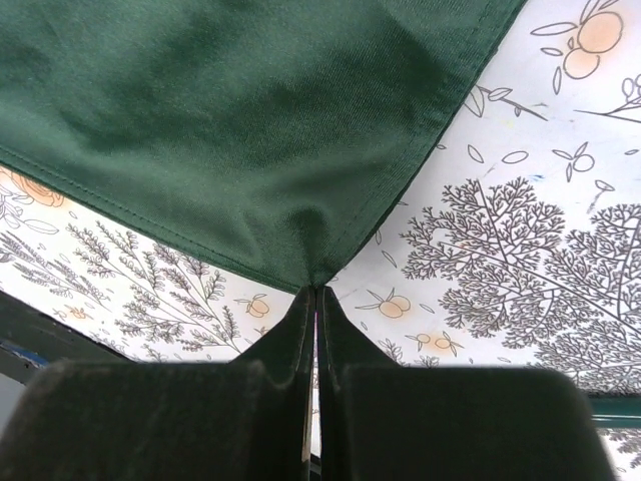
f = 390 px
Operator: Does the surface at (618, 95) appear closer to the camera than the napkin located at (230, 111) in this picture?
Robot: yes
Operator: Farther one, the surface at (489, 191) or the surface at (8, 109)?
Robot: surface at (8, 109)
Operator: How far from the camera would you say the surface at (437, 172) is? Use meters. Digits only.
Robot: 0.134
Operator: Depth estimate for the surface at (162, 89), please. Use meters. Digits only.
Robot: 0.138
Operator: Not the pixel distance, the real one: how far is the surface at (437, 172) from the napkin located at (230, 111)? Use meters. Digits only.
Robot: 0.074
